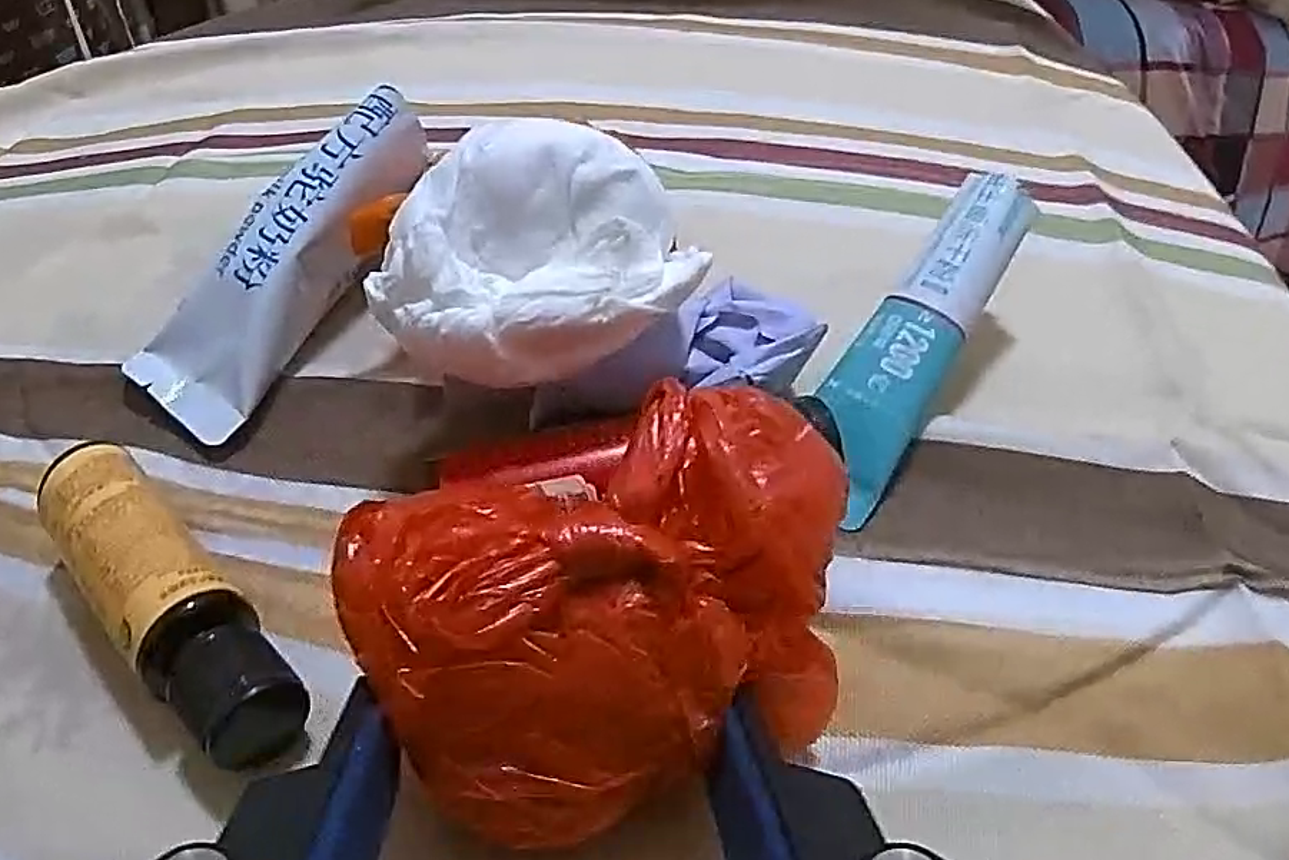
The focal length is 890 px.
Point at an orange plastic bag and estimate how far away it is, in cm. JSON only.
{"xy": [555, 657], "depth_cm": 10.4}
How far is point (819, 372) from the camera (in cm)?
18.2
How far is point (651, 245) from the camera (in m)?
0.14
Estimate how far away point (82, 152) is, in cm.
31.0
